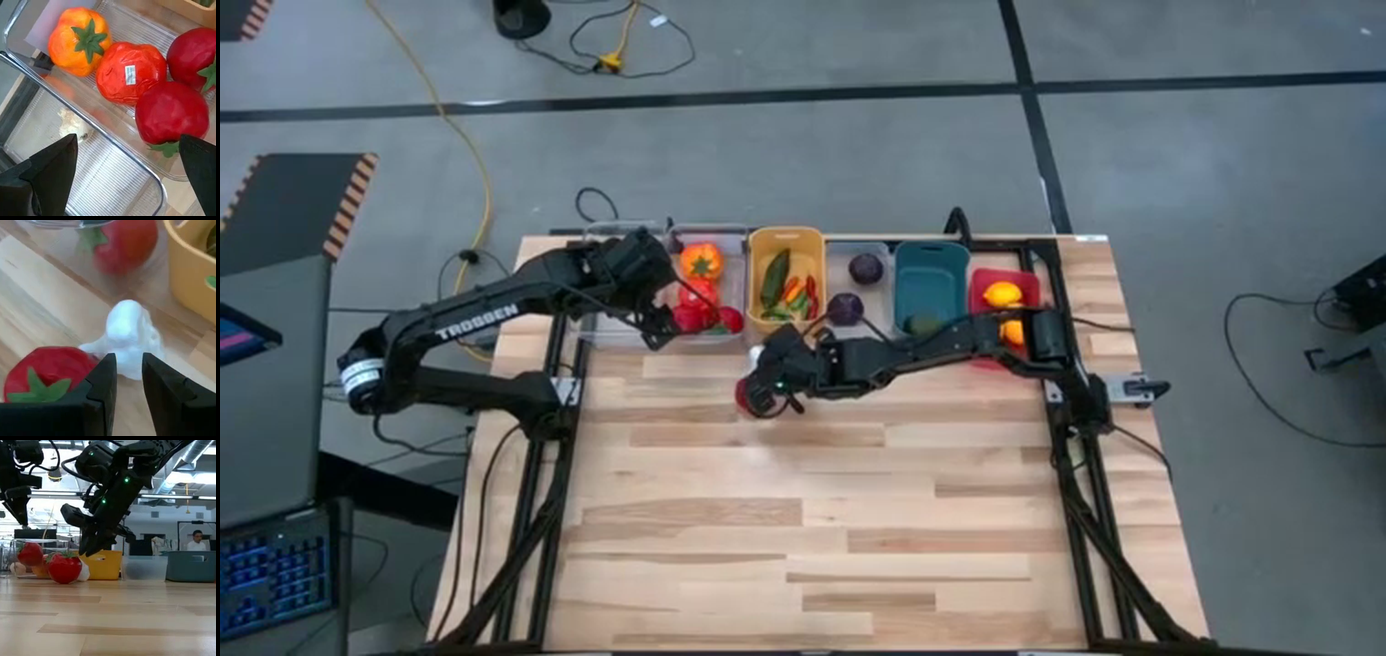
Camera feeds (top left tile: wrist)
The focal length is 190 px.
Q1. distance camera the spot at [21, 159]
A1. 306 millimetres

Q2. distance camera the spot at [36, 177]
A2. 62 millimetres

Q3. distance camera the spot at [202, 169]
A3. 84 millimetres

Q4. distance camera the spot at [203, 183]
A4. 83 millimetres

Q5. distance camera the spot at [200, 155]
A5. 84 millimetres

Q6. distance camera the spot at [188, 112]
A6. 158 millimetres

